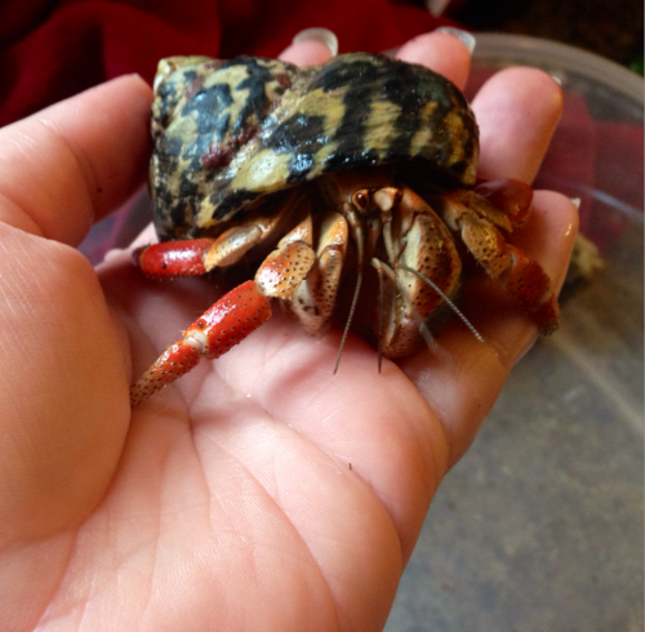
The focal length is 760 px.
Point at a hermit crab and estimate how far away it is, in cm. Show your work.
Pixel: (325, 200)
Edge pixels: (151, 173), (542, 270)
Apparent span = √((542 - 151)² + (270 - 173)²) = 403 px
Real span ≈ 7.2 cm
Distance from the camera = focal length · real span / apparent span = 760 · 7.2 / 403 = 13.6 cm
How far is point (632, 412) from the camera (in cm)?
20.9
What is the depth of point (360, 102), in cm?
12.9
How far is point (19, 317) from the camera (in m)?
0.111
